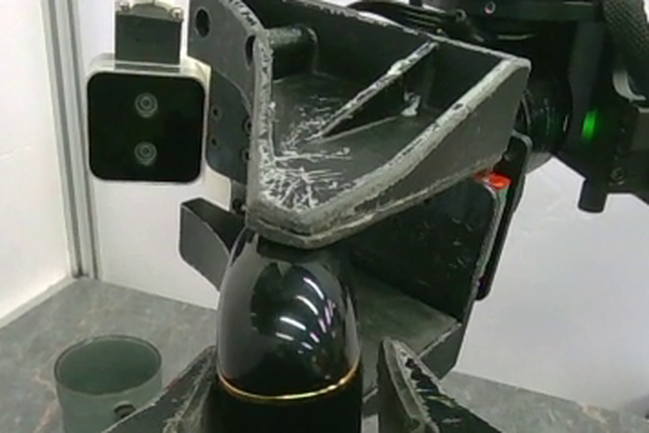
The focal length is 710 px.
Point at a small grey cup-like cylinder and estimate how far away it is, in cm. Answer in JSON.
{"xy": [108, 381], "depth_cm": 63.0}
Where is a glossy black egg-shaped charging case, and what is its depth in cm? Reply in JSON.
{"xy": [289, 381], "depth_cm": 11.3}
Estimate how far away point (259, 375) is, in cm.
11.4
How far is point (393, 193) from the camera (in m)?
0.136
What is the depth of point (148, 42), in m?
0.249
